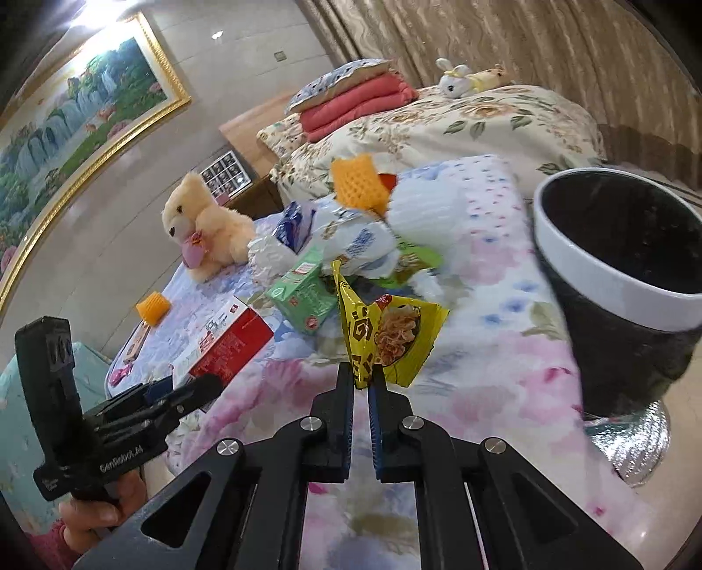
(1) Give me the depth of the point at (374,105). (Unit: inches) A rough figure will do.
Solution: 40 in
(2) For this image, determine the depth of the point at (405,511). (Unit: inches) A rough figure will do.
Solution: 4 in
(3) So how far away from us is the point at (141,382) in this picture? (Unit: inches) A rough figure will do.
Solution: 13 in
